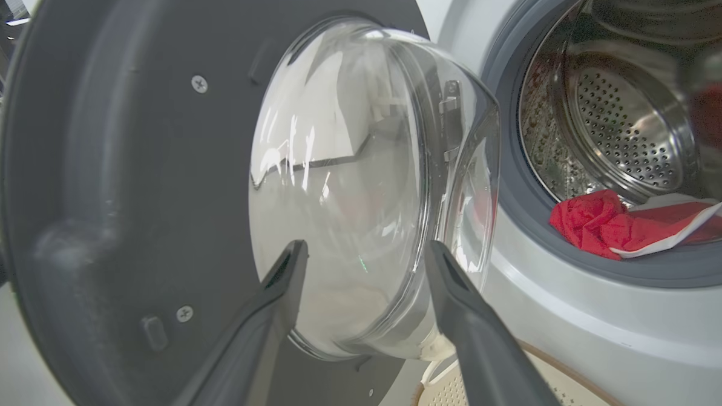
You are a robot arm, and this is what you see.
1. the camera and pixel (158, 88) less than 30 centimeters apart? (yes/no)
yes
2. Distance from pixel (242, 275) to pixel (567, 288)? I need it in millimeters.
437 millimeters or so.
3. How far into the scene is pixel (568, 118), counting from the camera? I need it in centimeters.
I'd estimate 66.0 centimeters.
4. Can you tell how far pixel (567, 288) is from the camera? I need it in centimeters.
40.4 centimeters from the camera.
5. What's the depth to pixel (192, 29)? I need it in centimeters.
13.3 centimeters, roughly.
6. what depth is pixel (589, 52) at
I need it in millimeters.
Its depth is about 593 millimeters.
